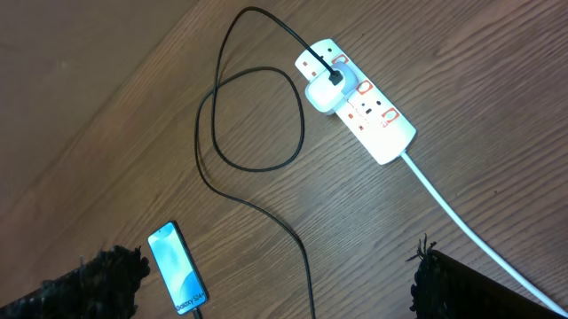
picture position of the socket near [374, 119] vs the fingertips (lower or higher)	higher
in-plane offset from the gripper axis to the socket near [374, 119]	12.5cm to the right, then 4.4cm down
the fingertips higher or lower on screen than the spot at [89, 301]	higher
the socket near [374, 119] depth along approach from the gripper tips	30.9cm
